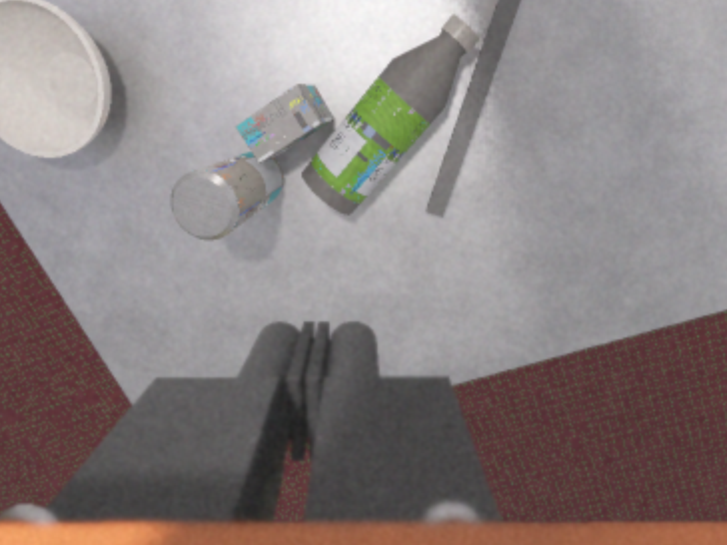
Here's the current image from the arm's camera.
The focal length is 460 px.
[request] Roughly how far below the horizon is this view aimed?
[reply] approximately 68°
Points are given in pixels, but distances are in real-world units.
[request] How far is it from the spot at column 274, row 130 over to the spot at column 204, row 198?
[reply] approximately 9 cm
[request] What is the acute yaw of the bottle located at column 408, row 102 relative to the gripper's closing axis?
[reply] approximately 49°
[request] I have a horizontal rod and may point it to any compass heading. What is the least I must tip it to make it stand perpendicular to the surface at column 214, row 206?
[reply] approximately 90°
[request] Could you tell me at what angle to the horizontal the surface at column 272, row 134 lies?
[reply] approximately 0°
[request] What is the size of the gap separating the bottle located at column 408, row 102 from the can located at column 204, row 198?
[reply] approximately 3 cm
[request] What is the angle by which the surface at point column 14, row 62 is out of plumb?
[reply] approximately 43°
